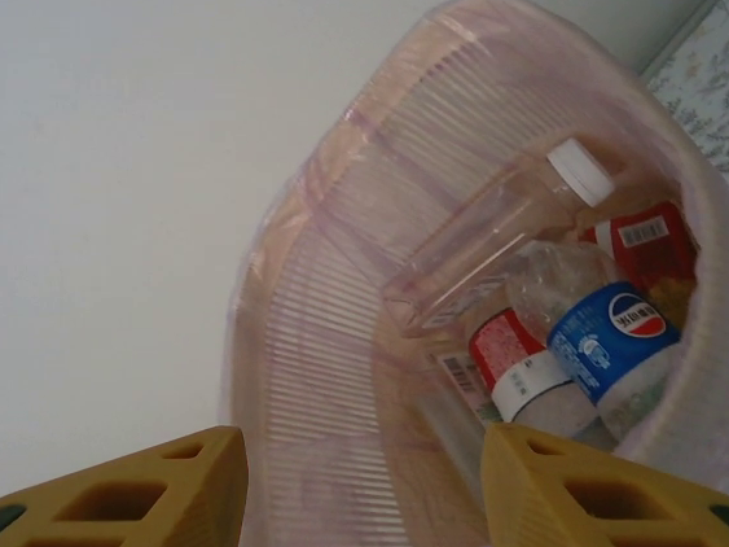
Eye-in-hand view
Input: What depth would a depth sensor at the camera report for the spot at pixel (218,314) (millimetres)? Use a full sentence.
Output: The distance between the lens and the spot at pixel (218,314) is 606 mm.
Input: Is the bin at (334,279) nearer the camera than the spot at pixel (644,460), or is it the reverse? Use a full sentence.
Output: Between the spot at pixel (644,460) and the bin at (334,279), the nearer to the camera turns out to be the spot at pixel (644,460).
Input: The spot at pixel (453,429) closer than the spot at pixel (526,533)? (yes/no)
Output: no
